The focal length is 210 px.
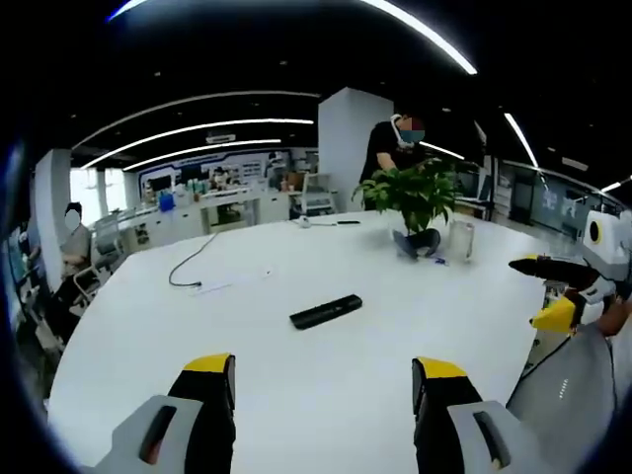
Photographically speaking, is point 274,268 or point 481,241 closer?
point 274,268

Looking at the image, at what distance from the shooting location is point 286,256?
689mm

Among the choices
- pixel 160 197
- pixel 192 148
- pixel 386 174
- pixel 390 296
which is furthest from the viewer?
pixel 192 148

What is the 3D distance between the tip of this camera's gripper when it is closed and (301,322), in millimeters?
258

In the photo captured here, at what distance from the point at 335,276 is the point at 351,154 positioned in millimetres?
2567

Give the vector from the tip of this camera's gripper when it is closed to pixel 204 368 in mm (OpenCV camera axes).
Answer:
(-57, 6, -46)

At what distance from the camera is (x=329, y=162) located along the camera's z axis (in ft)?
10.29

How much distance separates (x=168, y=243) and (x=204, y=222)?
0.56m

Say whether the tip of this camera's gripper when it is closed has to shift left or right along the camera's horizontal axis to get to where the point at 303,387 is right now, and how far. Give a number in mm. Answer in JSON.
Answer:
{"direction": "left", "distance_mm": 30}

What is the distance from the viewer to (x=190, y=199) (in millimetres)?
2498

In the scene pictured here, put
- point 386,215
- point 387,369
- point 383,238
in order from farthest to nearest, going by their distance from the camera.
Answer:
point 386,215
point 383,238
point 387,369

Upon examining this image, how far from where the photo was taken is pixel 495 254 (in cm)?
64.7

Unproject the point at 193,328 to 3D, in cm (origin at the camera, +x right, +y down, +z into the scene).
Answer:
(-27.5, 15.3, 34.6)

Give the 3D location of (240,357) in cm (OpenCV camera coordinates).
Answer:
(-14.3, 17.2, 29.4)

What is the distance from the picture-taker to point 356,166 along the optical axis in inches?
104.95

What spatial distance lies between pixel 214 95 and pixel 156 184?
2015 millimetres

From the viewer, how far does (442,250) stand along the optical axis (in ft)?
2.28

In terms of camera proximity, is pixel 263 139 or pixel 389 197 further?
pixel 263 139

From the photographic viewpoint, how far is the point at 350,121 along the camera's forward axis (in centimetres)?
248.9

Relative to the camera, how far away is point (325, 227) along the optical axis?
39.41 inches

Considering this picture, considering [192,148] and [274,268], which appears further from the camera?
[192,148]

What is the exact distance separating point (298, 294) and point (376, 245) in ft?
1.31

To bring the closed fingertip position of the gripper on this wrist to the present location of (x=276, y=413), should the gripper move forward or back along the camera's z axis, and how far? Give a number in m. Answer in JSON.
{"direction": "forward", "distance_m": 0.082}

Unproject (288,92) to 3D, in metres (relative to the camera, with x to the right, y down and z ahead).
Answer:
(-0.624, -2.648, 2.636)

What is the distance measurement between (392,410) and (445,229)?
37.84 inches

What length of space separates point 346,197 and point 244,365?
291.3 cm

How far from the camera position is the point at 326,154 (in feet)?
10.33
